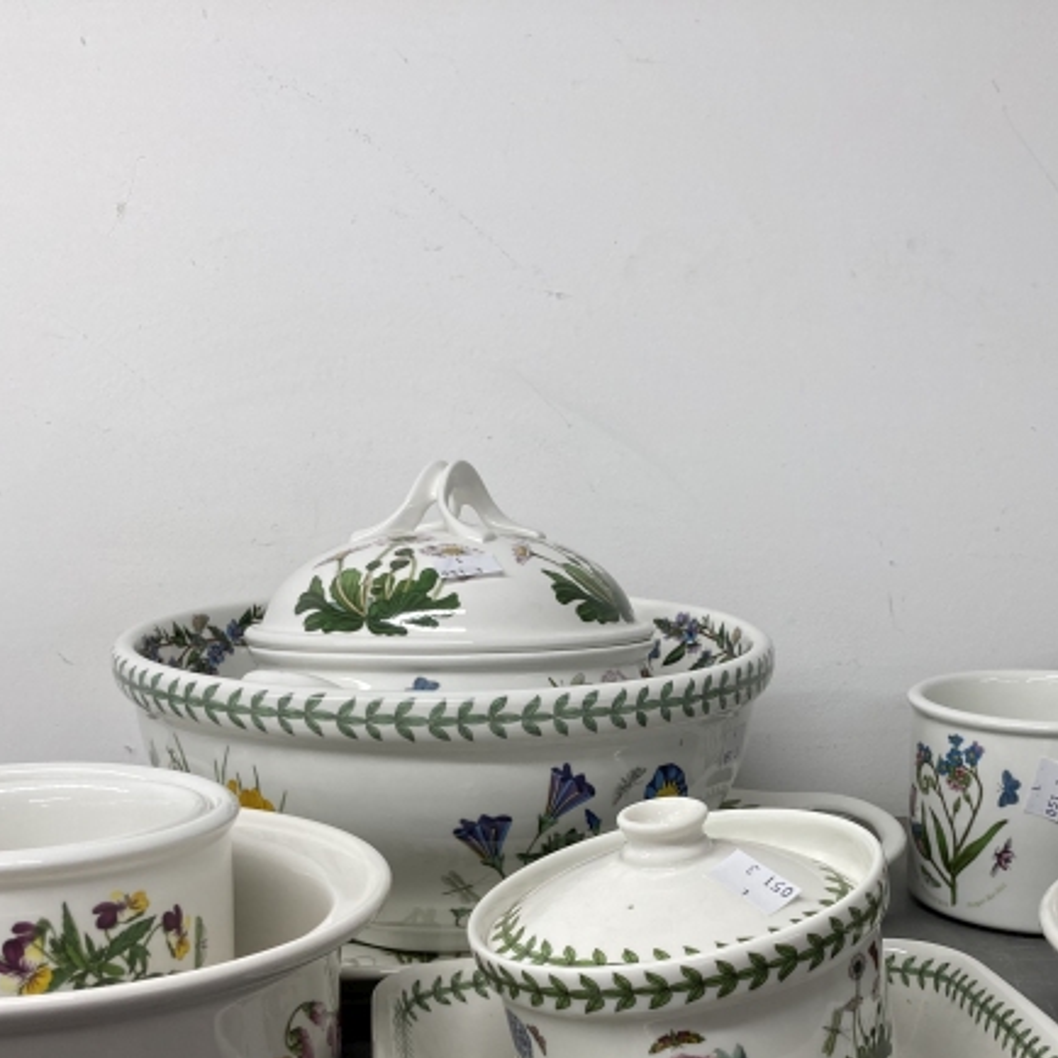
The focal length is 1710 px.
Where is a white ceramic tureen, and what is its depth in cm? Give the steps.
Position in the image: (452, 700)
Opposite edges: (125, 695), (754, 700)
Size in pixels = sqrt((754 - 125)^2 + (700 - 695)^2) = 629 px
Actual size: about 25.3 cm
Distance = focal length * actual size / size in pixels = 1710 * 25.3 / 629 = 68.8 cm
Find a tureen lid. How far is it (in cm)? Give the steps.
Position in the image: (447, 588)
Opposite edges: (271, 598), (617, 588)
Size in pixels = sqrt((617 - 271)^2 + (598 - 588)^2) = 346 px
Actual size: about 14.4 cm
Distance = focal length * actual size / size in pixels = 1710 * 14.4 / 346 = 71.2 cm
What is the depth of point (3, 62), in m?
0.853
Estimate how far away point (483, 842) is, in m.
0.683
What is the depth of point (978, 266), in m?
0.944
